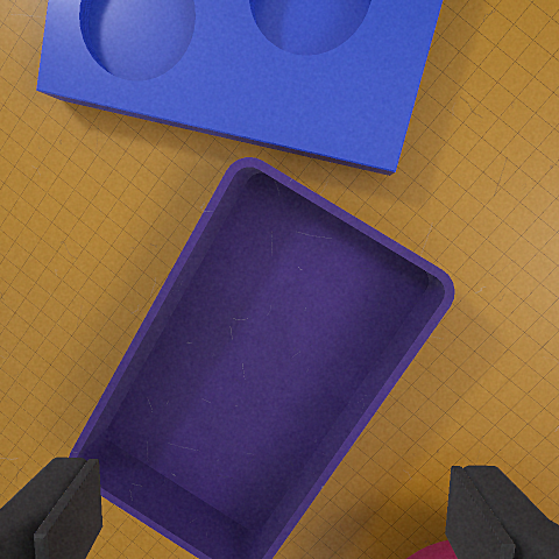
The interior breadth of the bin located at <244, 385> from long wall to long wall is 8.4 centimeters.
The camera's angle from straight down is 11 degrees.
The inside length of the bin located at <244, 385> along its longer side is 14.0 centimeters.
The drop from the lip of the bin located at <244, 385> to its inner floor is 2.6 centimeters.
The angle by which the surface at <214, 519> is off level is 90 degrees.
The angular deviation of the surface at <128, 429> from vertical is 90 degrees.
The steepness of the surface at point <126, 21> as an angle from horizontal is 0 degrees.
